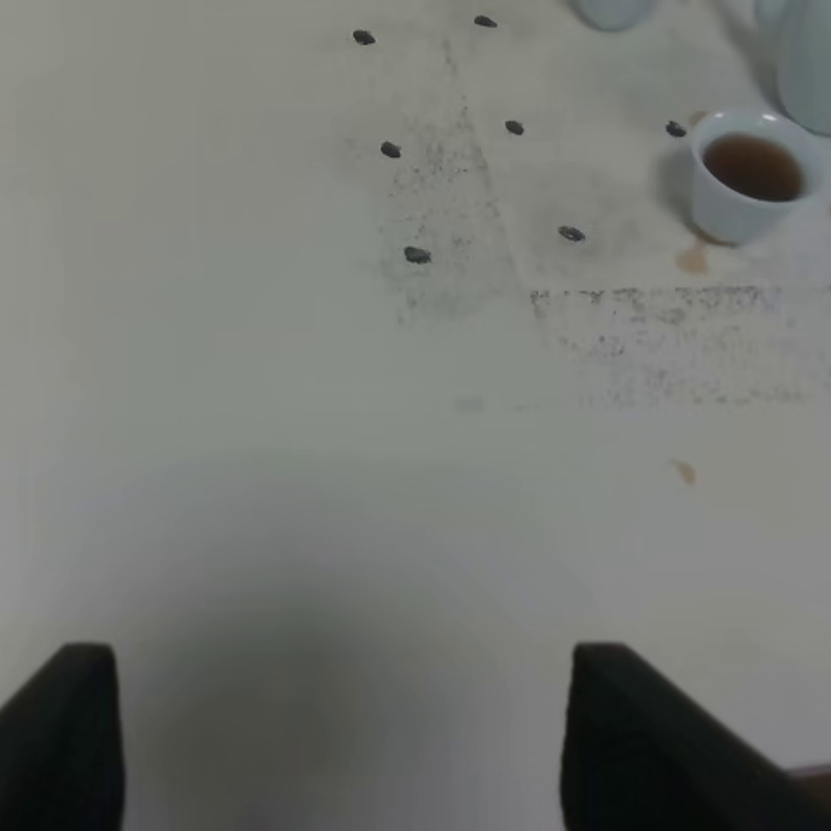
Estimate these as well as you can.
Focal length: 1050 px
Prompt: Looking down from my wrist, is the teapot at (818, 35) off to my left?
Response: no

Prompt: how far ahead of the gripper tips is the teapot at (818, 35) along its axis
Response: approx. 0.385 m

